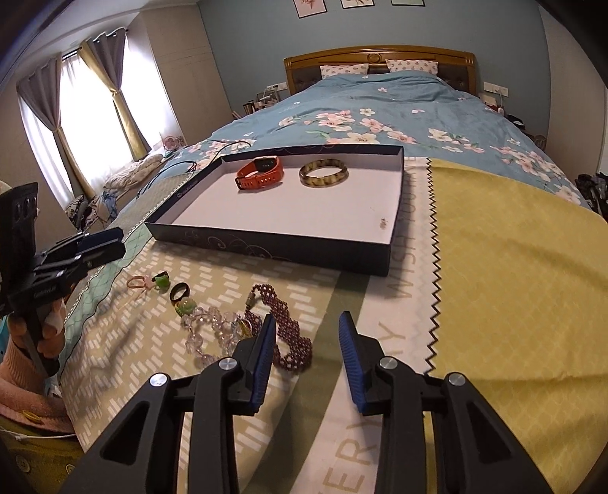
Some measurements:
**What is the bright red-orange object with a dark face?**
It is a wristwatch or fitness band with a red-orange strap.

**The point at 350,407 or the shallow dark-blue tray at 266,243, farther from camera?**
shallow dark-blue tray at 266,243

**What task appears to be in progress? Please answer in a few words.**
Sorting jewellery and accessories into a box.

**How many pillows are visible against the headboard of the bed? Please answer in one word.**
Two

